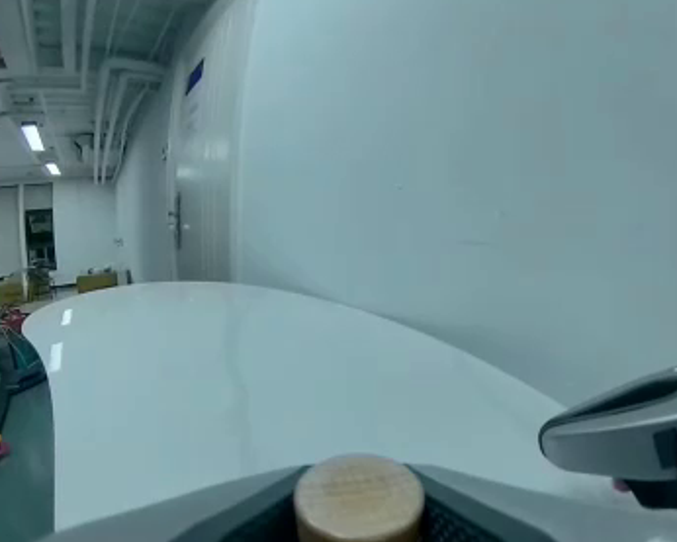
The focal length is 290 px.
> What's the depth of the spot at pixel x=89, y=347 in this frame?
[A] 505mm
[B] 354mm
B
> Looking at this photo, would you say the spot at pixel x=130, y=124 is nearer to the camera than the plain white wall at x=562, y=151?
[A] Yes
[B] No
B
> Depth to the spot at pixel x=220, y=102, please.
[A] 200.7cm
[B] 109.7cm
B
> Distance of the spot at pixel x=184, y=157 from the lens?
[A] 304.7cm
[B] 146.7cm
B
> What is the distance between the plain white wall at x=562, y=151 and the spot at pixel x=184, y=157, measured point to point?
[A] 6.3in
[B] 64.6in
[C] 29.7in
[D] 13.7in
B
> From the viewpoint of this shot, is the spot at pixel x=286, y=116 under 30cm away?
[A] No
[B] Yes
A
